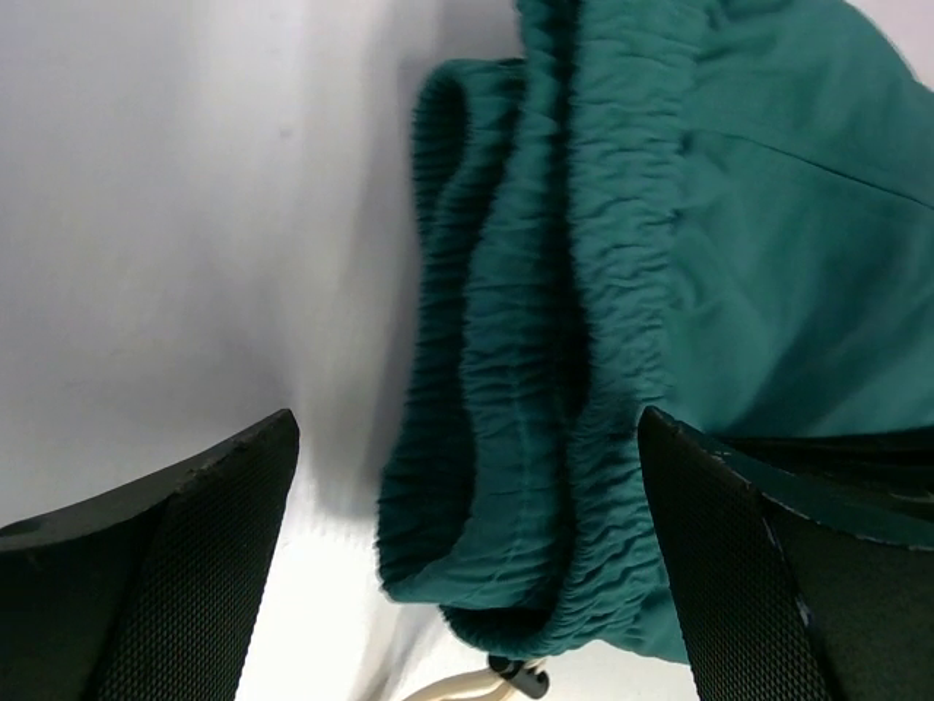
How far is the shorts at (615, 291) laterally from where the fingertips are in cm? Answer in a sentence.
The TCP must translate sideways to align with the shorts at (615, 291), by 3.7 cm to the right.
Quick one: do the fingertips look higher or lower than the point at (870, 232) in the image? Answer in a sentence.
In the image, the fingertips appear lower than the point at (870, 232).
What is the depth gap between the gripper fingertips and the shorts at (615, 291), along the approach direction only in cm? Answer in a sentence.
Measured along the approach axis, the fingertips are short of the shorts at (615, 291) by 1.3 cm.
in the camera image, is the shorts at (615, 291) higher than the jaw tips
Yes.
